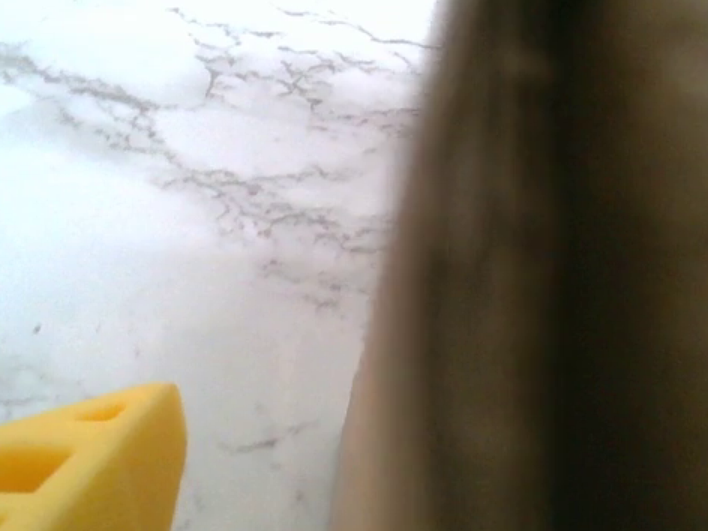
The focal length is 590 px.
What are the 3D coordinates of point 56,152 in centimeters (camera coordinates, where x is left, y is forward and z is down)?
(10.5, 20.4, -4.0)

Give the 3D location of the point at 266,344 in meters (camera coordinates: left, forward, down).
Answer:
(0.026, 0.178, 0.024)

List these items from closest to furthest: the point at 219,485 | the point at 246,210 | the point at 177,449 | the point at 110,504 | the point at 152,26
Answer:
the point at 110,504 < the point at 177,449 < the point at 219,485 < the point at 246,210 < the point at 152,26

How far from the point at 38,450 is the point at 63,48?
0.203m

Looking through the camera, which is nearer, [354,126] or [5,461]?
[5,461]

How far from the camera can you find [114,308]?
0.180 meters

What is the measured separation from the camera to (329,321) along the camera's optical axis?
0.598ft

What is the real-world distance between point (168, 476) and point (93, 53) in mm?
193

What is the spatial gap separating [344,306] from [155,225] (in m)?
0.069

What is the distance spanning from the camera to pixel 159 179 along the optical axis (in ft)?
0.662

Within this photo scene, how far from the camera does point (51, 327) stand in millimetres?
177

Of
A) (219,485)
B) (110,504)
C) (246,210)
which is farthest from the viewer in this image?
(246,210)

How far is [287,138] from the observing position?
212 millimetres

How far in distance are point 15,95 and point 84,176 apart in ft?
0.161

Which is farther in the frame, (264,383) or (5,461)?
(264,383)

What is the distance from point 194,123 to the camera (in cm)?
21.3

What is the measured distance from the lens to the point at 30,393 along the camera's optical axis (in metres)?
0.168

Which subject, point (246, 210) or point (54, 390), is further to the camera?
point (246, 210)

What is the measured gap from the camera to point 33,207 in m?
0.194

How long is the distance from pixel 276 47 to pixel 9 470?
196 mm

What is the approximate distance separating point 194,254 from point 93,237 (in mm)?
34

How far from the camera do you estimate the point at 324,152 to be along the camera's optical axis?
21.1cm

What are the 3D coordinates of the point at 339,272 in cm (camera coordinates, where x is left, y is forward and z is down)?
(0.5, 19.0, 0.2)
